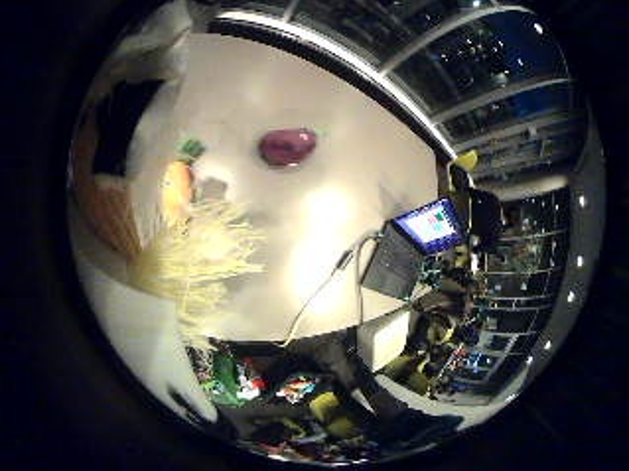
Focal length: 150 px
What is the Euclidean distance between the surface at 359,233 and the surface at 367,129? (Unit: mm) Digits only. 409
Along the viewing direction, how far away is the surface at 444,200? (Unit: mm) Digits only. 337
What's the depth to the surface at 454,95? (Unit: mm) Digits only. 1168
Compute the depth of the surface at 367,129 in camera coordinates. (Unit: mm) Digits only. 448
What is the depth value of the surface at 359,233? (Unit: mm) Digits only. 473
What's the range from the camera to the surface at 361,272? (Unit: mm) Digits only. 490
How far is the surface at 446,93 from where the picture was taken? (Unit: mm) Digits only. 1144
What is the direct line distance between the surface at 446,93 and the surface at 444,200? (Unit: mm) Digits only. 3246
